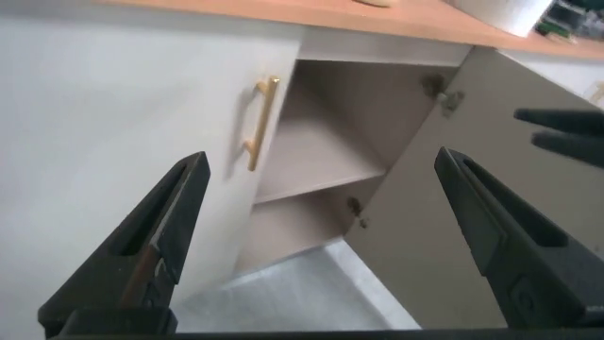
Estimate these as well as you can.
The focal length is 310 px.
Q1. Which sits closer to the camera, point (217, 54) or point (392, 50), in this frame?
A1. Point (217, 54).

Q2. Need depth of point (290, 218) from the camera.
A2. 96 cm.

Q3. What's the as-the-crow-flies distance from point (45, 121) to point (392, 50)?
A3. 44 cm.

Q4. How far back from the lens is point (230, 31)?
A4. 31 cm.

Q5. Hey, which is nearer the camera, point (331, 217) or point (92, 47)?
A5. Point (92, 47).

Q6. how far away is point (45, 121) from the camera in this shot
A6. 28 cm.

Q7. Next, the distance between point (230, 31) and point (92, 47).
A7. 12 cm.

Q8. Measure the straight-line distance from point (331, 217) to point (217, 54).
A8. 77 cm.

